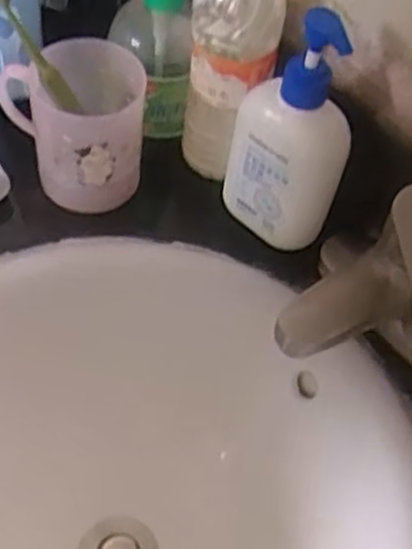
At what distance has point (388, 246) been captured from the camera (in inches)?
19.40

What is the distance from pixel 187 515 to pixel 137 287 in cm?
18.0

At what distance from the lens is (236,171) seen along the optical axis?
1.889ft

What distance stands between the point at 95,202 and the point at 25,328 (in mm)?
115

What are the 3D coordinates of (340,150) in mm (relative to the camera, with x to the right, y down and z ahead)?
(93, -85, 533)

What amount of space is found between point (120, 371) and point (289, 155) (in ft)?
0.66

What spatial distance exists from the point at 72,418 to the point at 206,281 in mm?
148

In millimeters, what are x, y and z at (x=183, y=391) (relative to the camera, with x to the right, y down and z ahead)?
(-17, 90, 569)

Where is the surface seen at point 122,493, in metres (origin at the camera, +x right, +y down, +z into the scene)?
(-0.064, 0.170, 0.570)

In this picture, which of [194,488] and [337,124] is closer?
[337,124]

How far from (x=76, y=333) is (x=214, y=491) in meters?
0.16

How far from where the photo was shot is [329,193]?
22.11 inches

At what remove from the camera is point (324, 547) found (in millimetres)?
541

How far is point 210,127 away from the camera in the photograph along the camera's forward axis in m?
0.59

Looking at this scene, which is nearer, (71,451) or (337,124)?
(337,124)

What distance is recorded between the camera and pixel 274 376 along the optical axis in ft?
1.82

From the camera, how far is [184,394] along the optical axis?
56.9cm

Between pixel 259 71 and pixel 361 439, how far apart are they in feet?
0.90

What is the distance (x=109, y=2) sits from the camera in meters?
0.69

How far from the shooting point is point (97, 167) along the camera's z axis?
56.1 centimetres
